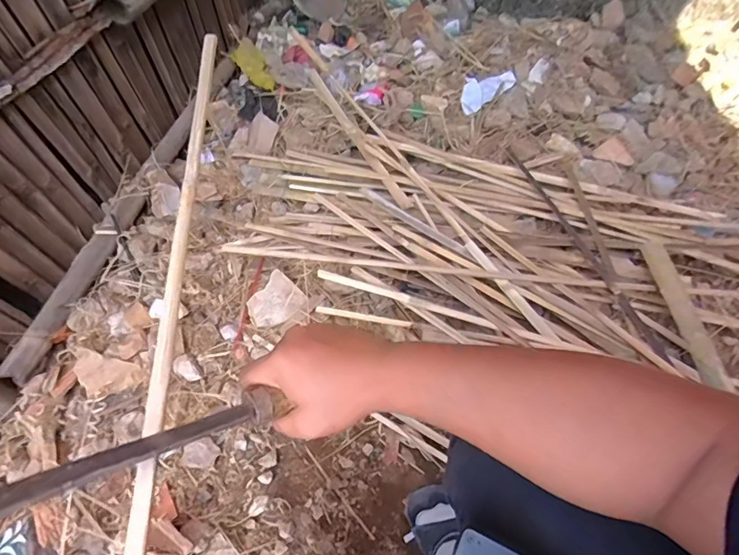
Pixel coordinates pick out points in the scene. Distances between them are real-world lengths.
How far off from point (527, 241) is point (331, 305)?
412 mm

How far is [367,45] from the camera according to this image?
132.8cm

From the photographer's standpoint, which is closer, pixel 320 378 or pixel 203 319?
pixel 320 378

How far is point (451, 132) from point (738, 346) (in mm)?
727

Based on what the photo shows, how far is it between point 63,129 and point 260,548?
2.601 feet

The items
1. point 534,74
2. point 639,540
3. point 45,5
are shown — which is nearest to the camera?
point 639,540

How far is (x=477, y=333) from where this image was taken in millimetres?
808

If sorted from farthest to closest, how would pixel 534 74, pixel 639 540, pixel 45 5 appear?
pixel 534 74, pixel 45 5, pixel 639 540

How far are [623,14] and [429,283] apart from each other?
3.744 ft

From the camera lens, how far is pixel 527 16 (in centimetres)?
139.8

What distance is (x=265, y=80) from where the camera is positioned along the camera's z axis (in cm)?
121.7

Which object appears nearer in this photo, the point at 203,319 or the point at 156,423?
the point at 156,423

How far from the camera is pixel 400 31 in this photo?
4.424 ft

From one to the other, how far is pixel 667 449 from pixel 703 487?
0.028 m

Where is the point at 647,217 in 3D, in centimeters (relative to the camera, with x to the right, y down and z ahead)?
(57.6, -12.4, 93.9)

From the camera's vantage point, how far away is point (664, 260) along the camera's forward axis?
0.788 meters

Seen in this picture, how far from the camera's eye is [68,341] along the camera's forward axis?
78.9cm

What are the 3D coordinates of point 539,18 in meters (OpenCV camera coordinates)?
(0.520, -0.791, 1.382)

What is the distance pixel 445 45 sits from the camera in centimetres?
131.2

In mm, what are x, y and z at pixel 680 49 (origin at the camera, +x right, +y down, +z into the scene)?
(924, -676, 1343)

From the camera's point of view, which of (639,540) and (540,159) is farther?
(540,159)

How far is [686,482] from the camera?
0.952 feet

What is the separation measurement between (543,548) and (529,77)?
1.192 metres
